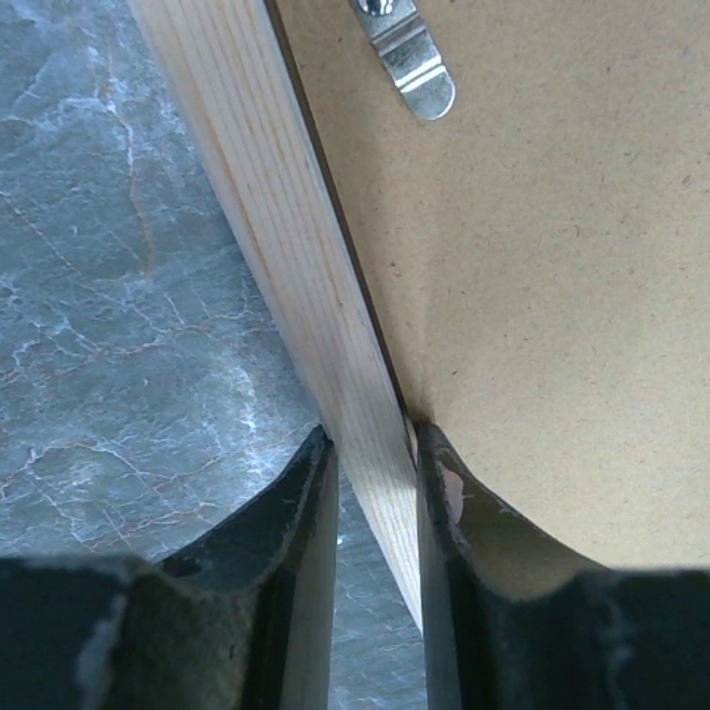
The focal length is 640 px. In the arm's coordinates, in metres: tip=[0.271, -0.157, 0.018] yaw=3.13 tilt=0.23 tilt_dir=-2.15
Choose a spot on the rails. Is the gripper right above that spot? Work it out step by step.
Rails: pixel (407, 59)
Where the gripper would land: (374, 419)
Gap right in the picture ≈ 0.006 m
Gap up in the picture ≈ 0.081 m
Picture right, in the arm's axes = (cos(yaw), sin(yaw)) = (cos(3.13), sin(3.13)) = (-1.000, 0.012)
Picture up, in the arm's axes = (-sin(yaw), cos(yaw)) = (-0.012, -1.000)
Move = gap right × picture right + gap up × picture up = 0.006 × (-1.000, 0.012) + 0.081 × (-0.012, -1.000) = (-0.007, -0.081) m
Goal = tip + move = (0.271, -0.157) + (-0.007, -0.081) = (0.264, -0.238) m
Distance to move = √((-0.007)² + (-0.081)²) = 0.081 m
Lined up (within 0.02 m)? 0.081 ≥ 0.02, so no
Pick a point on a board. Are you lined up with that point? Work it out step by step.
Board: pixel (695, 296)
Where the gripper would land: (374, 419)
Gap right in the picture ≈ 0.070 m
Gap up in the picture ≈ 0.032 m
Picture right, in the arm's axes = (cos(yaw), sin(yaw)) = (cos(3.13), sin(3.13)) = (-1.000, 0.012)
Picture up, in the arm's axes = (-sin(yaw), cos(yaw)) = (-0.012, -1.000)
Move = gap right × picture right + gap up × picture up = 0.070 × (-1.000, 0.012) + 0.032 × (-0.012, -1.000) = (-0.070, -0.031) m
Goal = tip + move = (0.271, -0.157) + (-0.070, -0.031) = (0.201, -0.188) m
Distance to move = √((-0.070)² + (-0.031)²) = 0.077 m
Lined up (within 0.02 m)? 0.077 ≥ 0.02, so no
